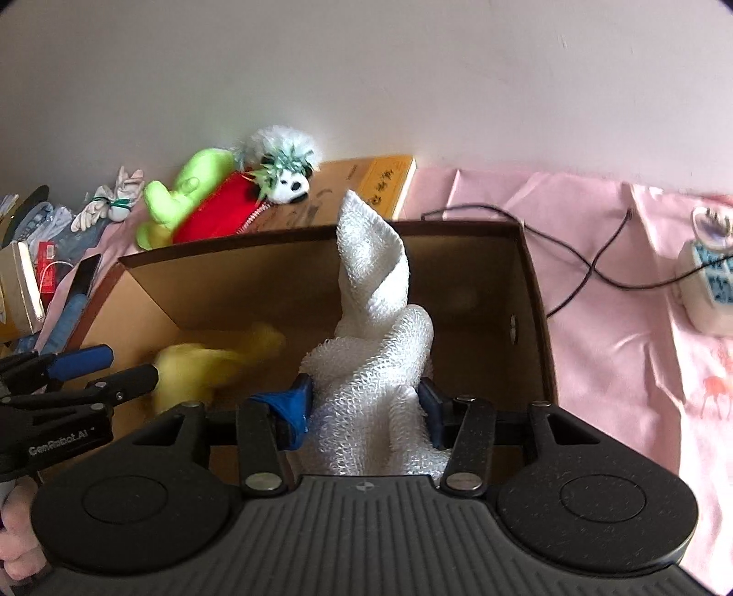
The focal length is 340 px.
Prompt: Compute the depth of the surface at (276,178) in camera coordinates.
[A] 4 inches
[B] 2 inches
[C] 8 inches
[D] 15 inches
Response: [D] 15 inches

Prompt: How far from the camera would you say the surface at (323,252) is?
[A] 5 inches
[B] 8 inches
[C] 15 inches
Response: [B] 8 inches

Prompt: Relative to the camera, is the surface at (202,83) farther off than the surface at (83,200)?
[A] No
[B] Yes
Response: [A] No

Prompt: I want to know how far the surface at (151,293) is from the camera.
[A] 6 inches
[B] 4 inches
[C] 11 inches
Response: [C] 11 inches

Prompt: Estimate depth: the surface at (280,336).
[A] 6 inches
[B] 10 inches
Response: [B] 10 inches

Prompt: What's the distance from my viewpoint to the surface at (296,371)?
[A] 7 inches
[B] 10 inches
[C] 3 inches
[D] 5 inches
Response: [B] 10 inches

